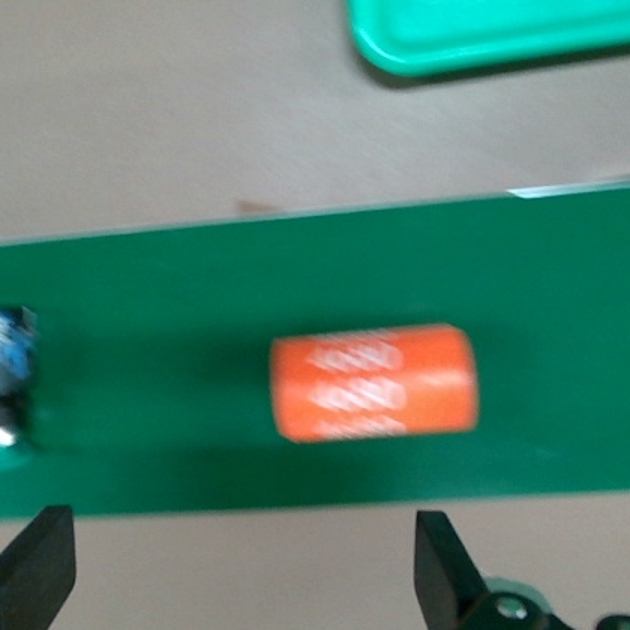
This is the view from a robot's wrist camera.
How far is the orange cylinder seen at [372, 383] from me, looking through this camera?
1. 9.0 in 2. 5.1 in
1
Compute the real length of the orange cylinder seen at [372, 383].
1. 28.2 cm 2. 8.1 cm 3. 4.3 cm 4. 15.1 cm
2
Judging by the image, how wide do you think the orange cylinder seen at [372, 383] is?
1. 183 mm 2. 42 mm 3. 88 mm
2
